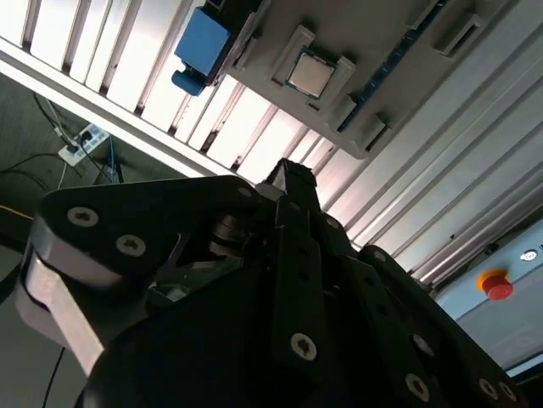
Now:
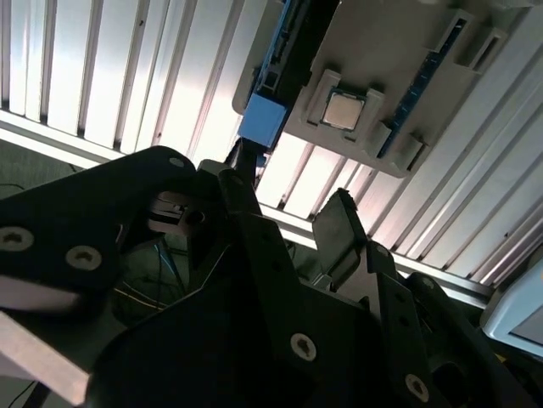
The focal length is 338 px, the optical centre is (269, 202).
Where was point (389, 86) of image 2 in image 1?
[363, 58]
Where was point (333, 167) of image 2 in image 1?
[294, 135]
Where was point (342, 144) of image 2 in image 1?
[305, 112]
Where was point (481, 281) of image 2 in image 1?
[421, 279]
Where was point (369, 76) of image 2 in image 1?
[344, 42]
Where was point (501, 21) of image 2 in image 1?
[484, 10]
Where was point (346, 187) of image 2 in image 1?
[304, 159]
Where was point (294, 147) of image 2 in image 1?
[257, 106]
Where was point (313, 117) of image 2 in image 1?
[279, 76]
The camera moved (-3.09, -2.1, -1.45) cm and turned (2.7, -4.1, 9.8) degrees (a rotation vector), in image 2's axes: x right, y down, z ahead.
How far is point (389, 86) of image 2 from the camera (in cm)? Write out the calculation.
In image 1: (363, 58)
Lens distortion: small
Without the rotation = (363, 58) rotated by (-2.7, 4.1, -9.8) degrees = (363, 58)
Shift in y = 58 - 86 = -28 px
Pixels from centre = 58 - 202 = -144 px
Depth = (focal length * move down - pixels from centre * move ahead) / shift = (338 * (-2.1) - (-144) * (-1.45)) / (-28) = (-709.8 - 208.8) / (-28) = -918.6 / (-28) = 32.8 cm
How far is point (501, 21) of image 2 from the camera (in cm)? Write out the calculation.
In image 1: (484, 10)
Lens distortion: small
Without the rotation = (484, 10) rotated by (-2.7, 4.1, -9.8) degrees = (477, -14)
Shift in y = -14 - 21 = -35 px
Pixels from centre = -14 - 202 = -216 px
Depth = (focal length * move down - pixels from centre * move ahead) / shift = (338 * (-2.1) - (-216) * (-1.45)) / (-35) = (-709.8 - 313.2) / (-35) = -1023 / (-35) = 29.2 cm
